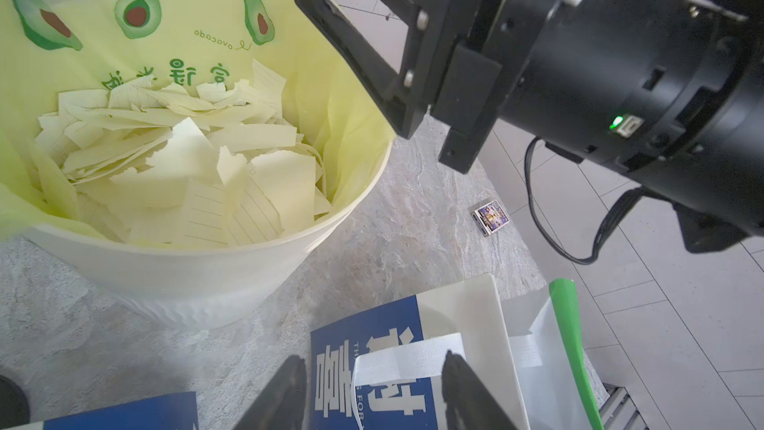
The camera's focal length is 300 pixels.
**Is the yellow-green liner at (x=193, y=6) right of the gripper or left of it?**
Left

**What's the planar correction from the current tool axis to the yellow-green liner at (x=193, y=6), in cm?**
16.5 cm left and 10.8 cm up

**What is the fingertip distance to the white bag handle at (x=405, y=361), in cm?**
19.8 cm

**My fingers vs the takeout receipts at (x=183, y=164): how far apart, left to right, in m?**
0.145 m left

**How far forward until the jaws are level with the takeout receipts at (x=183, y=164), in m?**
0.148 m

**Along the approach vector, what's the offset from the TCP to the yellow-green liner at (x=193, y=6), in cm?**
25.0 cm

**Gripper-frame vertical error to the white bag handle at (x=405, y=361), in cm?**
15.9 cm down

